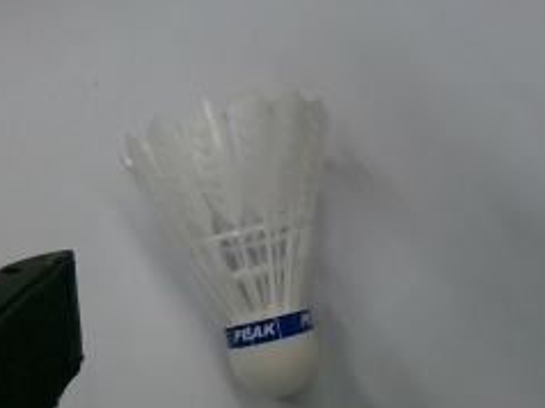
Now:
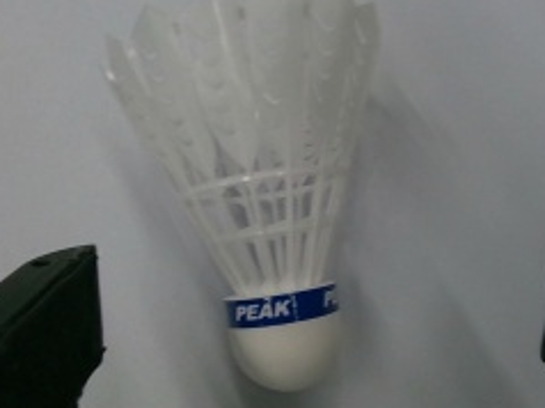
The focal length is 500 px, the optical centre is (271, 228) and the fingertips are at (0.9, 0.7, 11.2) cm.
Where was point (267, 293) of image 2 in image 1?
[256, 319]
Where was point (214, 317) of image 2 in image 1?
[215, 345]
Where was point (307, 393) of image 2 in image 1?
[294, 399]
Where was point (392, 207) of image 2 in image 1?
[353, 244]
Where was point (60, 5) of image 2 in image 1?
[71, 99]
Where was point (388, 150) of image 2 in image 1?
[345, 201]
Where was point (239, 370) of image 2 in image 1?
[238, 383]
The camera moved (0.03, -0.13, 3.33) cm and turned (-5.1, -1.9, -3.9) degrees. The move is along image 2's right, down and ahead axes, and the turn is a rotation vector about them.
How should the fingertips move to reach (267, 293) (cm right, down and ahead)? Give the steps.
Same point in image 1: (256, 319)
Lens distortion: small
Corrected for the turn = (256, 319) rotated by (5.1, 1.9, 3.9) degrees = (268, 273)
Parallax in y = 273 - 293 = -20 px
Pixels from centre = 273 - 228 = 45 px
Depth = (focal length × move down - pixels from centre × move ahead) / parallax = (500 × (-0.13) - 45 × 3.33) / (-20) = (-65 - 149.85) / (-20) = -214.85 / (-20) = 10.7 cm
Right of the camera = (x - centre x) × depth / focal length = (267 - 271) × 10.7 / 500 = -0.1 cm
Down from the camera = (y - centre y) × depth / focal length = (293 - 228) × 10.7 / 500 = 1.4 cm
Offset = (right, down, depth) - fingertips = (-0.1, 1.4, 10.7) - (0.9, 0.7, 11.2) = (-1.0, 0.7, -0.5) cm
Would closing now pinch that exact spot? yes
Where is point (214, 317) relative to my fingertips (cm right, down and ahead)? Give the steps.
Same point in image 1: (215, 345)
Lens distortion: small
Corrected for the turn = (215, 345) rotated by (5.1, 1.9, 3.9) degrees = (226, 295)
Parallax in y = 295 - 317 = -22 px
Pixels from centre = 295 - 228 = 67 px
Depth = (focal length × move down - pixels from centre × move ahead) / parallax = (500 × (-0.13) - 67 × 3.33) / (-22) = (-65 - 223.11) / (-22) = -288.11 / (-22) = 13.1 cm
Right of the camera = (x - centre x) × depth / focal length = (214 - 271) × 13.1 / 500 = -1.5 cm
Down from the camera = (y - centre y) × depth / focal length = (317 - 228) × 13.1 / 500 = 2.3 cm
Offset = (right, down, depth) - fingertips = (-1.5, 2.3, 13.1) - (0.9, 0.7, 11.2) = (-2.4, 1.6, 1.9) cm
Would closing now pinch that exact spot? no
